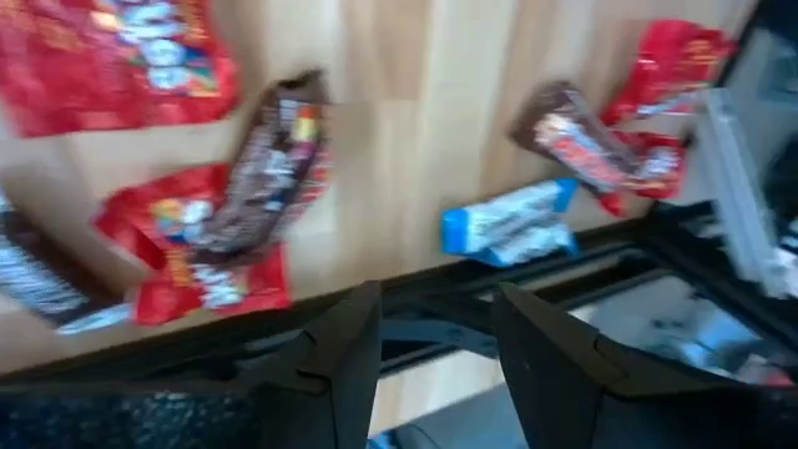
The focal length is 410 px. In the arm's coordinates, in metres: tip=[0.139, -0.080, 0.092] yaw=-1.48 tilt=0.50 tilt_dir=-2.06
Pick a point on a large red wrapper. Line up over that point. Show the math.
Large red wrapper: at (153, 213)
Where the gripper would land: (330, 150)
Gap right in the image ≈ -0.075 m
Gap up in the image ≈ -0.006 m
Image right, in the arm's axes = (cos(yaw), sin(yaw)) = (cos(-1.48), sin(-1.48)) = (0.091, -0.996)
Image up, in the arm's axes = (-sin(yaw), cos(yaw)) = (0.996, 0.091)
Move = gap right × image right + gap up × image up = -0.075 × (0.091, -0.996) + (-0.006) × (0.996, 0.091) = (-0.013, 0.074) m
New position = tip + move = (0.139, -0.080) + (-0.013, 0.074) = (0.126, -0.006) m
Distance to move = √((-0.013)² + 0.074²) = 0.075 m
Lined up already (within 0.02 m)? 0.075 ≥ 0.02, so no
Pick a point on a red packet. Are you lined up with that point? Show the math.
Red packet: at (682, 51)
Where the gripper would land: (330, 150)
Gap right in the image ≈ 0.196 m
Gap up in the image ≈ 0.030 m
Image right, in the arm's axes = (cos(yaw), sin(yaw)) = (cos(-1.48), sin(-1.48)) = (0.091, -0.996)
Image up, in the arm's axes = (-sin(yaw), cos(yaw)) = (0.996, 0.091)
Move = gap right × image right + gap up × image up = 0.196 × (0.091, -0.996) + 0.030 × (0.996, 0.091) = (0.048, -0.192) m
New position = tip + move = (0.139, -0.080) + (0.048, -0.192) = (0.187, -0.272) m
Distance to move = √(0.048² + (-0.192)²) = 0.198 m
Lined up (within 0.02 m)? 0.198 ≥ 0.02, so no
